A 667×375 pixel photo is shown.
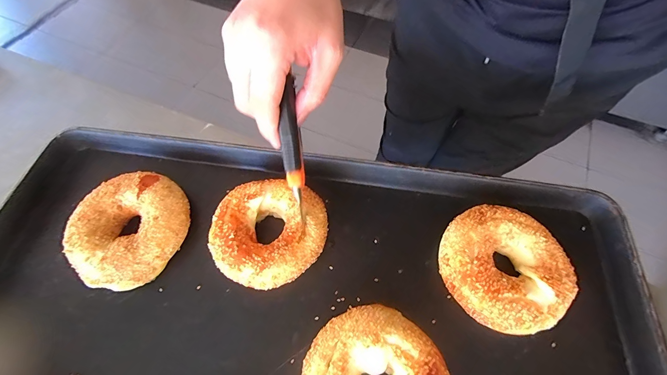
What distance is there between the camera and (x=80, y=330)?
277 millimetres

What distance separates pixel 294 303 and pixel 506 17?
407mm

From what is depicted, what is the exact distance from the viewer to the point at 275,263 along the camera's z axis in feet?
0.865

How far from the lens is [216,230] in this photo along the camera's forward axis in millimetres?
281

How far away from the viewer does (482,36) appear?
0.430 metres

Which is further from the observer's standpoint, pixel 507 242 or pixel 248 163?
pixel 248 163

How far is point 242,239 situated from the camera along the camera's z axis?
277mm

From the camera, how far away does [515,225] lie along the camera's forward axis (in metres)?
0.279

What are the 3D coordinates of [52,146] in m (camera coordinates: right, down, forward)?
(-0.306, -0.044, 0.334)

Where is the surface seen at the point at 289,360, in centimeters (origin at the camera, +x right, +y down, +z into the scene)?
(-3.8, 14.6, 25.9)

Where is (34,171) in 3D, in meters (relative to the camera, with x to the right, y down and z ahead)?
(-0.314, -0.017, 0.322)

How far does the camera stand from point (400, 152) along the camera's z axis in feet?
2.329

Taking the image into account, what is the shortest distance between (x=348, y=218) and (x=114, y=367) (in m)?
0.244

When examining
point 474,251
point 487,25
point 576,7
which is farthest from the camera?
point 487,25

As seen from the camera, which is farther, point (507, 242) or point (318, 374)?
point (507, 242)

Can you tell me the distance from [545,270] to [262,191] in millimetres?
257

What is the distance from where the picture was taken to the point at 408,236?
311 millimetres

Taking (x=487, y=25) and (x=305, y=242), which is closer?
(x=305, y=242)

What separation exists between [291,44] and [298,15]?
0.022 meters

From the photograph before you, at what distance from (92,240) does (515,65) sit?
1.764 ft

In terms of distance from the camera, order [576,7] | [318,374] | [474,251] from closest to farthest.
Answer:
[318,374] < [474,251] < [576,7]

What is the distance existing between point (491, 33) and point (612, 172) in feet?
6.272

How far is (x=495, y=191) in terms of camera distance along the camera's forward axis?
33.3cm
